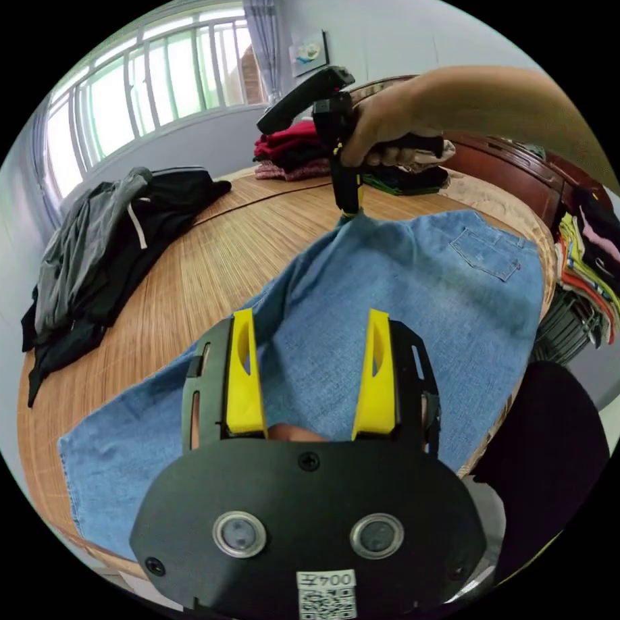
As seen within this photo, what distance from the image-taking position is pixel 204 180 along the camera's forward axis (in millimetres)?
909

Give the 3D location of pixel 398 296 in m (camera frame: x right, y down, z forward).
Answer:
(0.175, -0.028, 0.353)

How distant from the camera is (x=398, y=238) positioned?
470mm

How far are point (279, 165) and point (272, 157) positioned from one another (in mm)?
85

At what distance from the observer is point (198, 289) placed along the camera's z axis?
46.1 centimetres

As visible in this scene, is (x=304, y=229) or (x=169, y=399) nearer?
(x=169, y=399)

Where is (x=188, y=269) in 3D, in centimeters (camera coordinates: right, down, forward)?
(-39.1, -13.1, 53.4)

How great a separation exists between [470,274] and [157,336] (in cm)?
77.8

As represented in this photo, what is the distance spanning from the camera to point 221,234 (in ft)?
2.195

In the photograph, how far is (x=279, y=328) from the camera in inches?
13.10

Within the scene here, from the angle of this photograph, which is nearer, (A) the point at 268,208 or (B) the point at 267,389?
(B) the point at 267,389

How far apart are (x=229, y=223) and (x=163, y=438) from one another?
78.9 centimetres

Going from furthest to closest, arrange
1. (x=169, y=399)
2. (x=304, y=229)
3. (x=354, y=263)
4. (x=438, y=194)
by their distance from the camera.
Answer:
(x=438, y=194) > (x=304, y=229) > (x=354, y=263) > (x=169, y=399)

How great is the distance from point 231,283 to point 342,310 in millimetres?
290

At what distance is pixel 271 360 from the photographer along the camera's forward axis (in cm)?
29.6

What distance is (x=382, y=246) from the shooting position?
0.451m

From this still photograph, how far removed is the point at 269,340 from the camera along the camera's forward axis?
1.050 ft

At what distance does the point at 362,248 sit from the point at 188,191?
3.336ft

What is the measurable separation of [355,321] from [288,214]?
58.1 cm

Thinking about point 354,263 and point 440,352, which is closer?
point 440,352

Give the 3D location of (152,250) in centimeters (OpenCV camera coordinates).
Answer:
(-65.8, -25.3, 61.2)

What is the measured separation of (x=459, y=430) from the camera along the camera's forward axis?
0.184 metres

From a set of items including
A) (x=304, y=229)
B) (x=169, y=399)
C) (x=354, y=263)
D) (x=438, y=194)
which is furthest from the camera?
(x=438, y=194)
